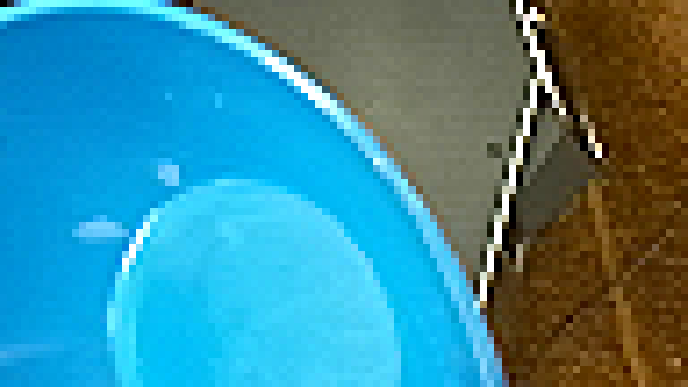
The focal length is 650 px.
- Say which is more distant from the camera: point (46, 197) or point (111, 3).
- Point (46, 197).
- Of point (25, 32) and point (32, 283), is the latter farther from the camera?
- Yep.
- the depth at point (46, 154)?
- About 17.9 cm.
